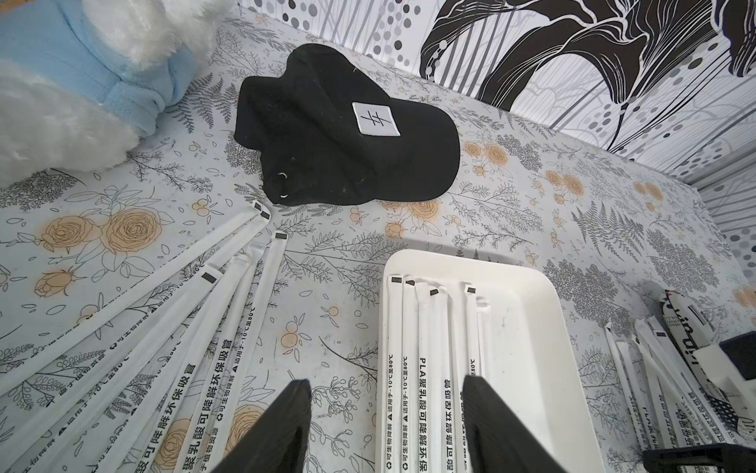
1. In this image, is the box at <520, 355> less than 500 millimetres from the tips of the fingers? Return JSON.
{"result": true}
